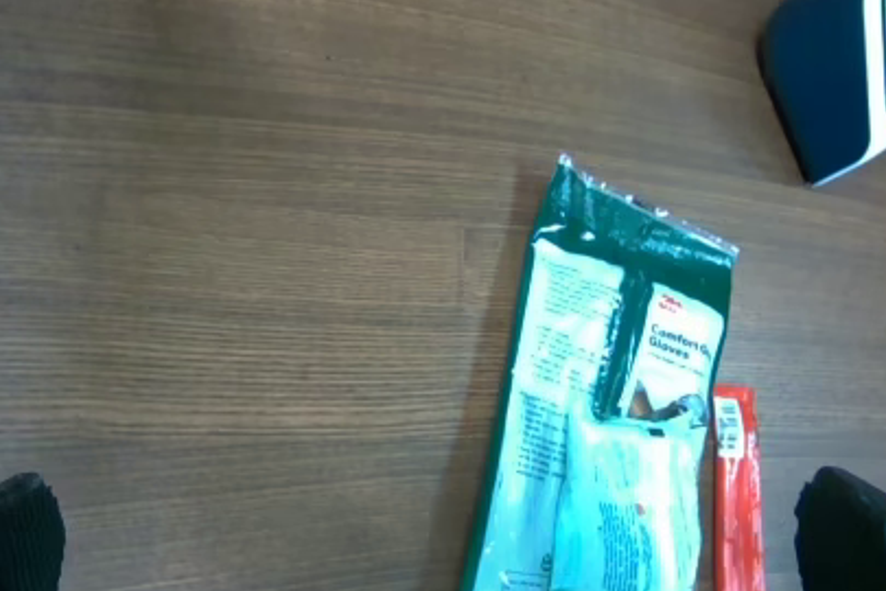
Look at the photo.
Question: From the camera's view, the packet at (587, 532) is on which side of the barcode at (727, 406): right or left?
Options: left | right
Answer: left

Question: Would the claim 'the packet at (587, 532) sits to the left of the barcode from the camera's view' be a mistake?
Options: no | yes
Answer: no

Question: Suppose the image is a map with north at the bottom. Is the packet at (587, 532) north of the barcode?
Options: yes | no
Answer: yes

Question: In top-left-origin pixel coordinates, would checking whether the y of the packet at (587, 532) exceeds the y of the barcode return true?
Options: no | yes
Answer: yes

